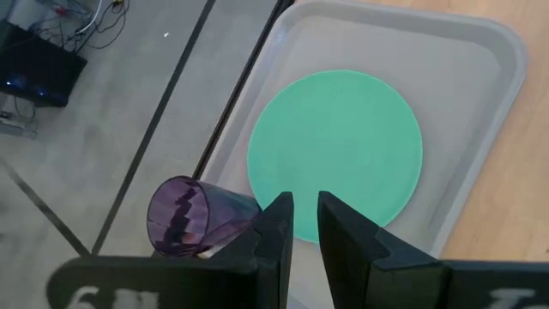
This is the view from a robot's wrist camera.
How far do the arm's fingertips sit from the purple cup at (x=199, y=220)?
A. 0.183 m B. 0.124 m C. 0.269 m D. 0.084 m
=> C
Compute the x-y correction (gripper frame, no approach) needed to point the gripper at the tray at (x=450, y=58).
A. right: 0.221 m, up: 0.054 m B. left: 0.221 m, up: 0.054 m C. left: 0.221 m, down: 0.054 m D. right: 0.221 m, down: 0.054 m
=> A
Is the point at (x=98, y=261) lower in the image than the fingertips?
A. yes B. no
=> A
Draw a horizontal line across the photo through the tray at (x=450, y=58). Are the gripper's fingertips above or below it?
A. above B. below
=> B
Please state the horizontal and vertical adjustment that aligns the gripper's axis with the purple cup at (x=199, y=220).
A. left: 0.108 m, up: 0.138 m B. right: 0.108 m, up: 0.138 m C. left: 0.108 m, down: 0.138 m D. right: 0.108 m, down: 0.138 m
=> C
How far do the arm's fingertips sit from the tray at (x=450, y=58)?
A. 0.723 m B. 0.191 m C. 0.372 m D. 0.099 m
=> C
